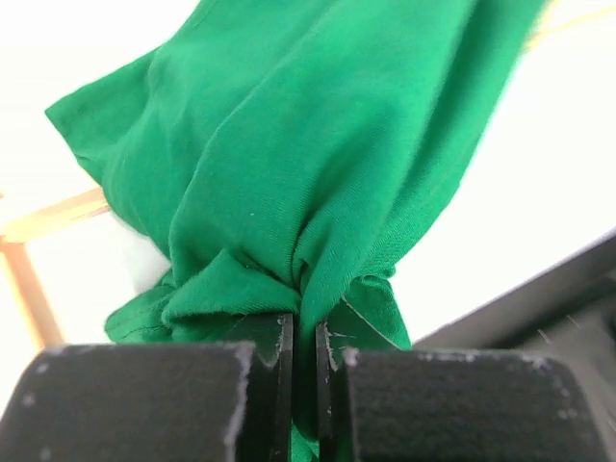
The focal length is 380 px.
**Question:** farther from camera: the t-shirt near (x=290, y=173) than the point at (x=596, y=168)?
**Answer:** no

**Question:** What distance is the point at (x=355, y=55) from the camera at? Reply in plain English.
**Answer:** From where the picture was taken, the point at (x=355, y=55) is about 12.0 cm away.

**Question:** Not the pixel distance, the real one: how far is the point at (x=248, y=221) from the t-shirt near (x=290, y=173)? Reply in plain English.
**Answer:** From the point at (x=248, y=221) to the t-shirt near (x=290, y=173) it is 1.9 cm.

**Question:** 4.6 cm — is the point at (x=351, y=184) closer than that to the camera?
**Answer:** no

